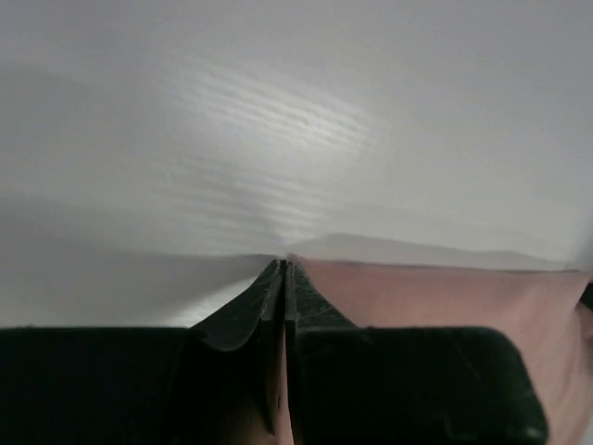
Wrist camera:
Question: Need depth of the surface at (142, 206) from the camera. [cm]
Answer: approximately 12.1 centimeters

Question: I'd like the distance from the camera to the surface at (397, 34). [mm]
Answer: approximately 144 millimeters

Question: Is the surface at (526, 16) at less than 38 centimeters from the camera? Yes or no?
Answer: yes

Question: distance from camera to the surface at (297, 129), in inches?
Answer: approximately 5.4 inches

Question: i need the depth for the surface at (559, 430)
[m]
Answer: approximately 0.290 meters

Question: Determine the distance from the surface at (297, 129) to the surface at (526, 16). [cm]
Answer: approximately 12.9 centimeters

